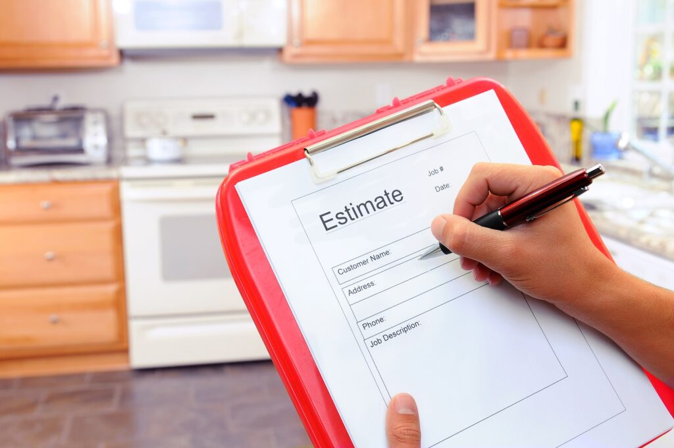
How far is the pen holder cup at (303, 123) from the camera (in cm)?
344.7
